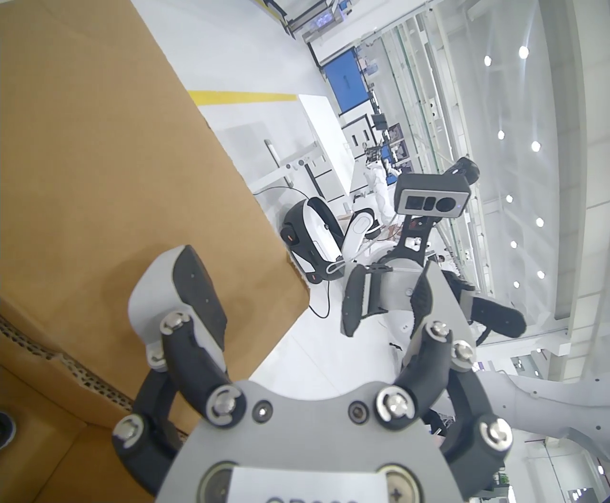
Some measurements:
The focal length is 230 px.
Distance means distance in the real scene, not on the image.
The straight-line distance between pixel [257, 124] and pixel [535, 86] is 5.66m.
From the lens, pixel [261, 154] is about 2.02m away.
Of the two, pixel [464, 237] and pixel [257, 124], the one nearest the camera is pixel [257, 124].
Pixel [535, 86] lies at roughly 3.95m from the camera.
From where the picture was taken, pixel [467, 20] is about 4.26m away.
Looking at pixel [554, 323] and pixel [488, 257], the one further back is pixel [488, 257].
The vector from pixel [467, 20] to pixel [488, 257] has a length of 5.66m.
